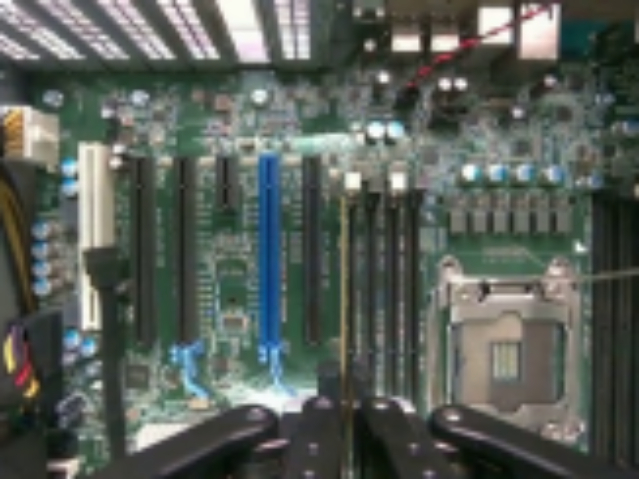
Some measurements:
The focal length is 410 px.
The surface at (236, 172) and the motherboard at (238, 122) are 2.6 centimeters apart.
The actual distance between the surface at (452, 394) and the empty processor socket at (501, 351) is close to 3.2 centimeters.
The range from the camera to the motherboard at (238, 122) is 20.3 centimeters.
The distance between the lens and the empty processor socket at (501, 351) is 20.4 centimeters.
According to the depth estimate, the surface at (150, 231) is 20.1 centimeters from the camera.
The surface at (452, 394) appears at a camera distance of 20.3 centimeters.
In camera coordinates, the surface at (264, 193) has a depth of 19.5 centimeters.
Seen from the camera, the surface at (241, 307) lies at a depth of 20.5 centimeters.
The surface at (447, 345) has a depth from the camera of 20.4 centimeters.
